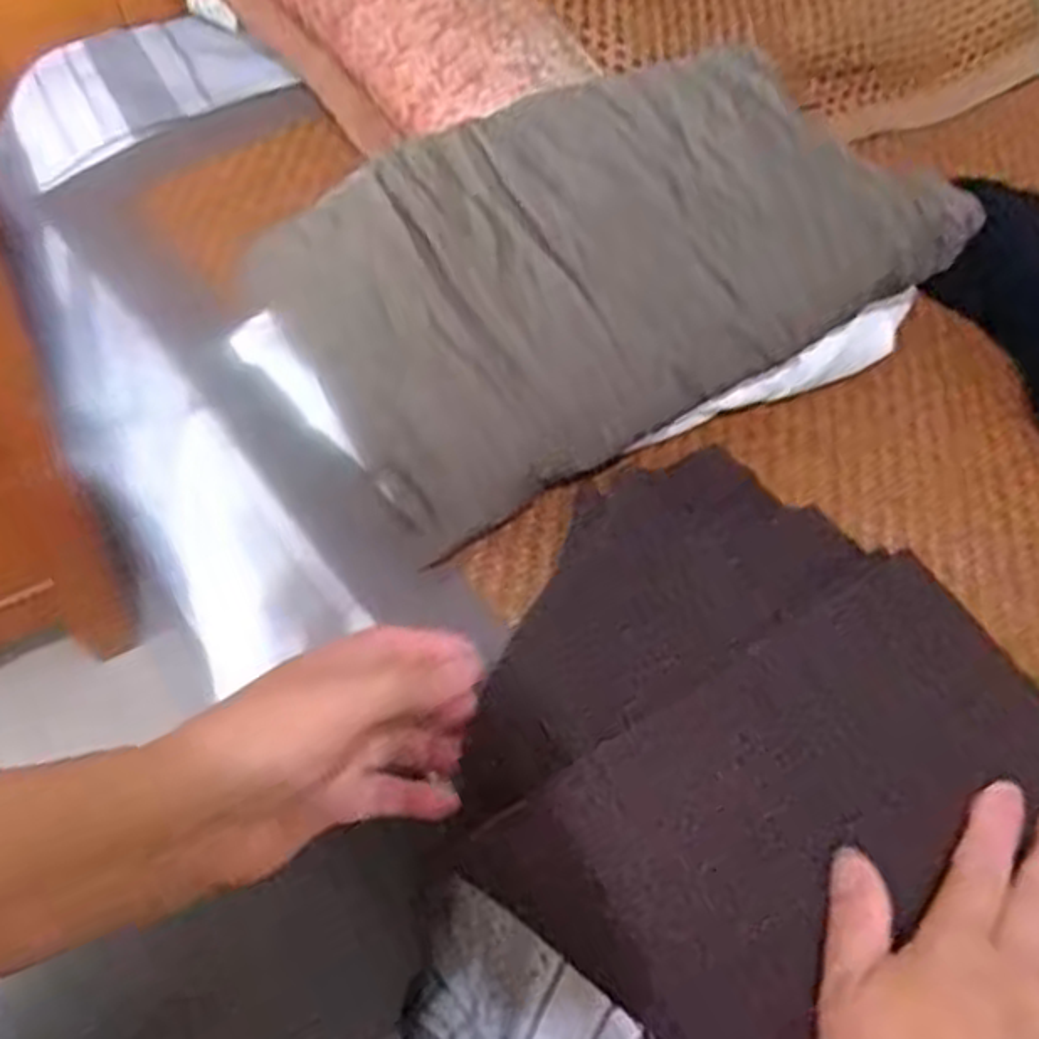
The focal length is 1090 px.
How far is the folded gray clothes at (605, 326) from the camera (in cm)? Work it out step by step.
Edges: (397, 524), (972, 197)
True span ~ 32.2 cm
Span in the image = sqrt((972 - 397)**2 + (524 - 197)**2) = 661 px
Depth = focal length * true span / span in the image = 1090 * 32.2 / 661 = 53.1 cm
